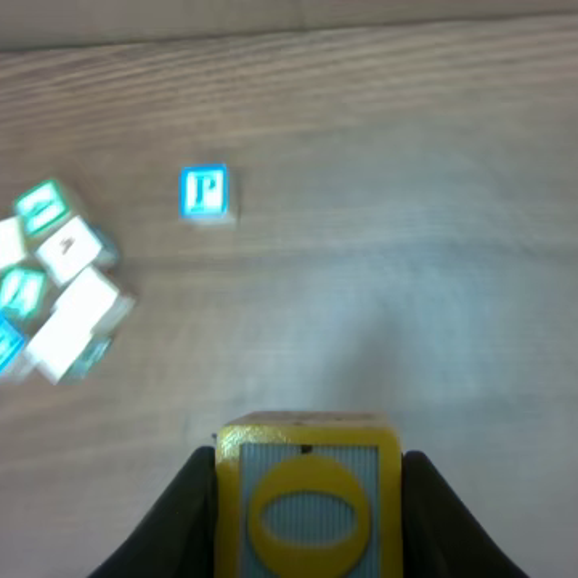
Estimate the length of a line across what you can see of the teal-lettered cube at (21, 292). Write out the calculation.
Physical span: about 3.4 cm
Edges: (13, 318), (30, 268)
Span in pixels = sqrt((30 - 13)^2 + (318 - 268)^2) = 53 px
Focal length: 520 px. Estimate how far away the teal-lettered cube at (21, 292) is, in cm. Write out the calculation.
Distance = focal length * physical span / span in pixels = 520 * 3.4 / 53 = 33.4 cm
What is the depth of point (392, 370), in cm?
33.1
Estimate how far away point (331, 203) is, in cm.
35.0
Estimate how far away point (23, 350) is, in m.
0.328
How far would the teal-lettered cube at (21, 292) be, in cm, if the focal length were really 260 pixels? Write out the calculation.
Distance = focal length * physical span / span in pixels = 260 * 3.4 / 53 = 16.7 cm
